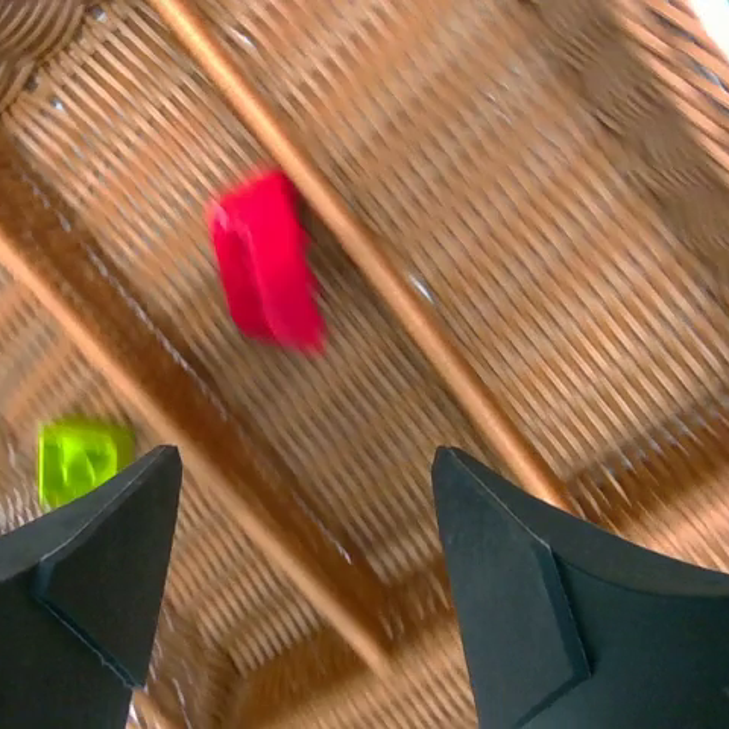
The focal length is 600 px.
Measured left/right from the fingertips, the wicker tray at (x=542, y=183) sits 84 mm right.
